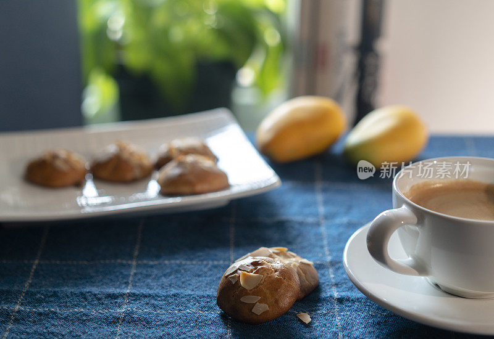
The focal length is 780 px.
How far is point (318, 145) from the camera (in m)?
0.876
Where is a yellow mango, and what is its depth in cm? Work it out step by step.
Location: (300, 128)
Opposite edges: (257, 145), (342, 111)
Size in the image = sqrt((342 - 257)^2 + (145 - 111)^2) = 92 px
Actual size ≈ 10.2 cm
Depth = focal length * actual size / size in the image = 780 * 10.2 / 92 = 86.5 cm
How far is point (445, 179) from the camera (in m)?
0.603
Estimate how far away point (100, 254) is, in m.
0.670
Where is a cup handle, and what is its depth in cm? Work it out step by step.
Location: (383, 240)
Opposite edges: (383, 211), (402, 273)
Size in the image = sqrt((402 - 383)^2 + (273 - 211)^2) = 65 px
Actual size ≈ 4.5 cm
Depth = focal length * actual size / size in the image = 780 * 4.5 / 65 = 54.0 cm
